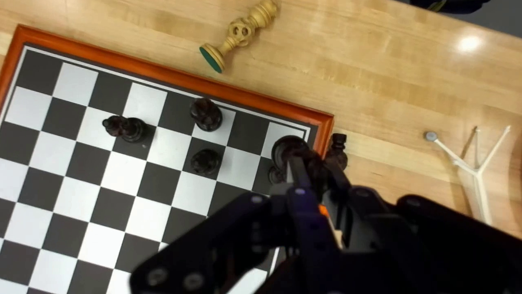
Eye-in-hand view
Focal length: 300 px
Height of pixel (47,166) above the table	1.5 cm
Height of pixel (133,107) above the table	1.7 cm
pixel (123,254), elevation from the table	1.7 cm
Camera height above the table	34.9 cm
